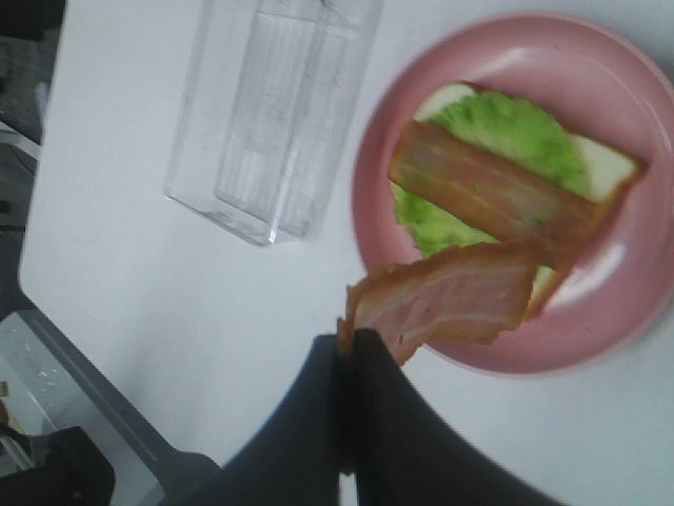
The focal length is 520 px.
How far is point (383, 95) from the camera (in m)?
0.36
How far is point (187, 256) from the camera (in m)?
0.53
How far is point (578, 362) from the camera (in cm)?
27.9
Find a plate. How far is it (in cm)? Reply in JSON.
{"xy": [562, 62], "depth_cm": 31.1}
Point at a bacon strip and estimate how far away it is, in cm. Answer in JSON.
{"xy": [492, 194], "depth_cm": 31.2}
